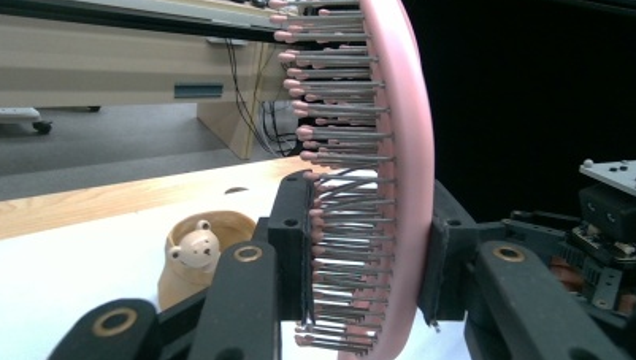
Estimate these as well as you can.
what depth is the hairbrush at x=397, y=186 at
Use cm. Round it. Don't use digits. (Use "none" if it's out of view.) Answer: eight centimetres
